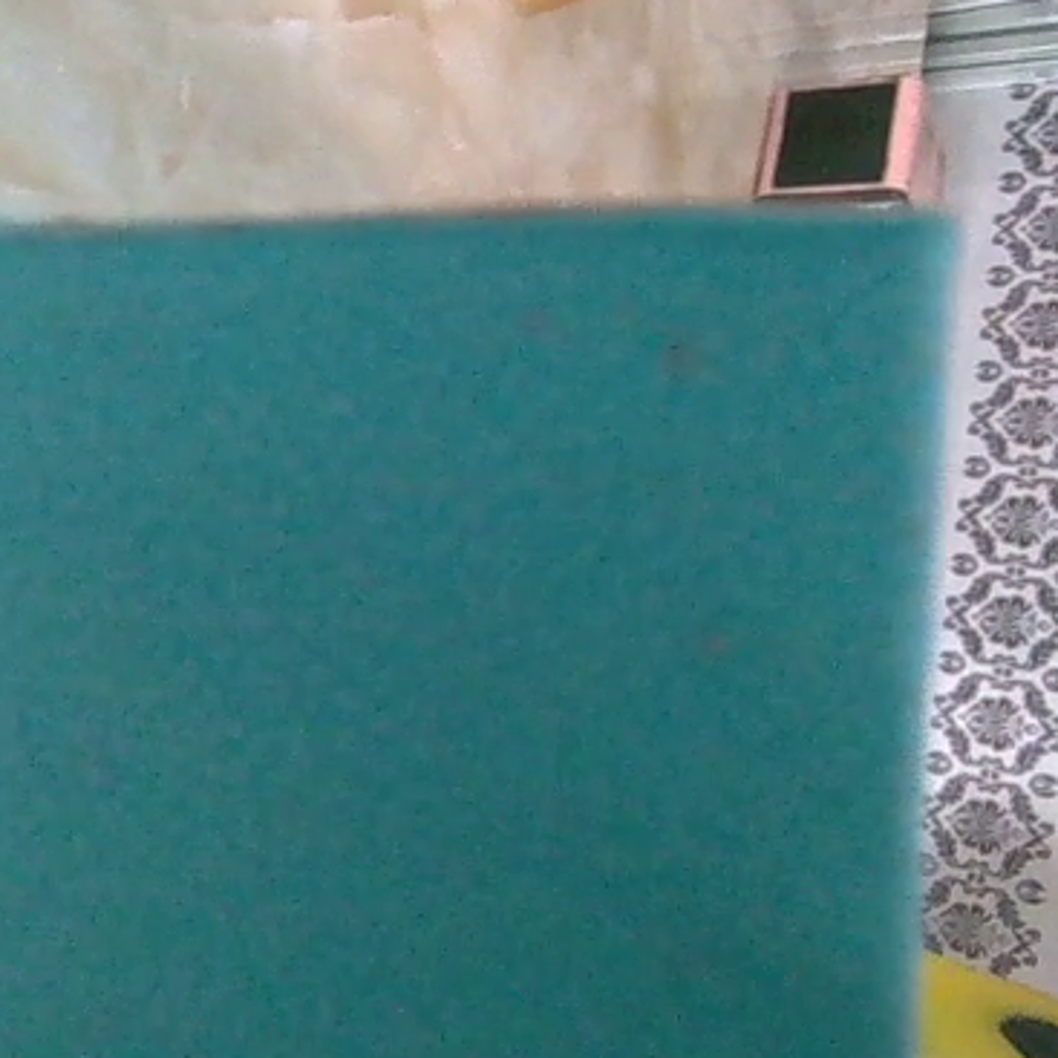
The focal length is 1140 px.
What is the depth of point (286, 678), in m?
0.050
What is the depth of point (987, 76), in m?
0.708
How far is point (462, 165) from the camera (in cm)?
27.3
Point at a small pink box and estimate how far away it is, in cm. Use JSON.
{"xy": [848, 142], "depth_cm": 42.0}
